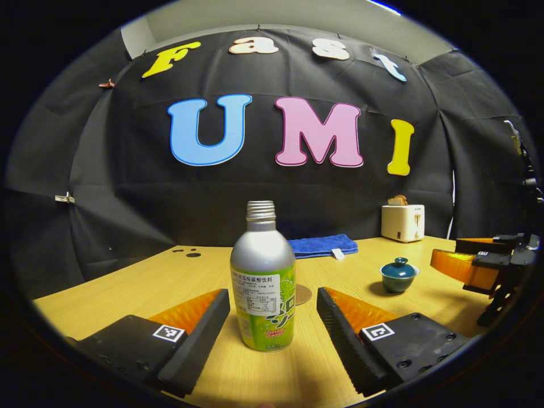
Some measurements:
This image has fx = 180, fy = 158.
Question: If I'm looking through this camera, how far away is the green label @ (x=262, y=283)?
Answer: ~135 mm.

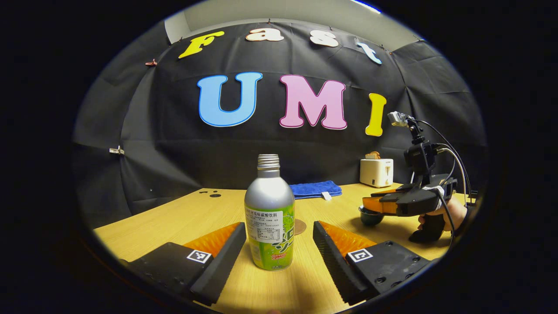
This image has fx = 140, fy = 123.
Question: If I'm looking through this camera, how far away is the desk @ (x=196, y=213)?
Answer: ~359 mm.

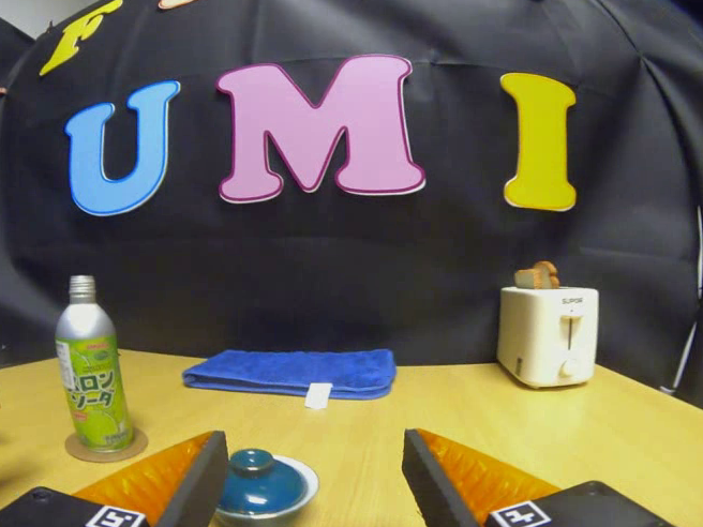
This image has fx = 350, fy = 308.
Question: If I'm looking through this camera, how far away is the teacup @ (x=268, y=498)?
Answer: ~148 mm.

